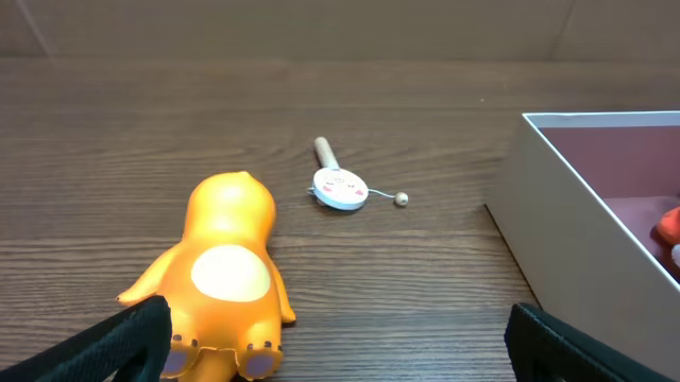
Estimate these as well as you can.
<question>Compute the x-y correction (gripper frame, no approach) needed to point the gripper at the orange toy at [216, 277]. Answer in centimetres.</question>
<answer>6.0 centimetres left and 3.8 centimetres down</answer>
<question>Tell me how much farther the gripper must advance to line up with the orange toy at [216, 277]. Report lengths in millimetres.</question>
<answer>~60 millimetres</answer>
